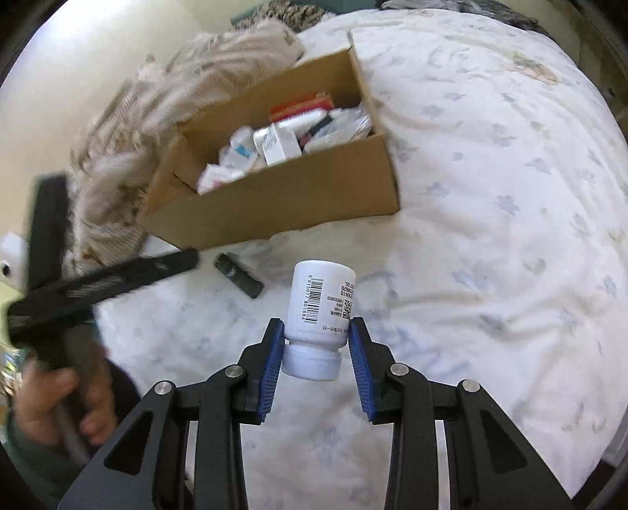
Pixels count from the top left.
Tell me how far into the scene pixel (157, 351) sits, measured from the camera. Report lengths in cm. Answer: 26.2 cm
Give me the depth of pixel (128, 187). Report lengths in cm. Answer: 32.4 cm
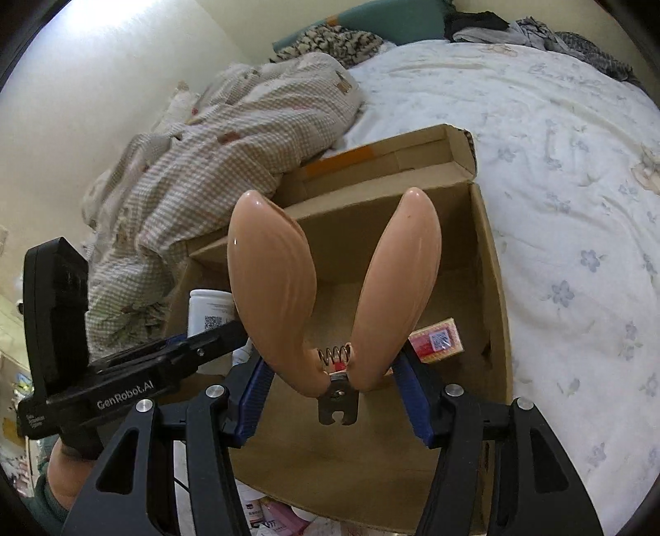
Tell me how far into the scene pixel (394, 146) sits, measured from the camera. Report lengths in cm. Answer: 28.3 cm
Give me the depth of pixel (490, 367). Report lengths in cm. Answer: 15.6 cm
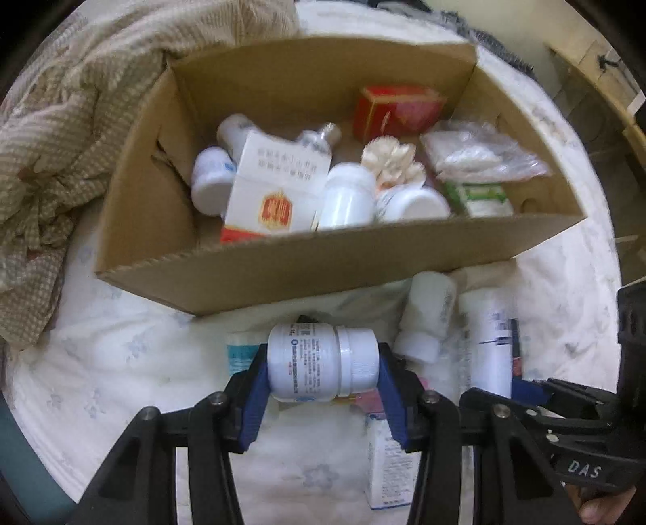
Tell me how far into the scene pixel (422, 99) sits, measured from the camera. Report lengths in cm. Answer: 16.9 cm
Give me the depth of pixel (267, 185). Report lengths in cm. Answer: 13.5 cm
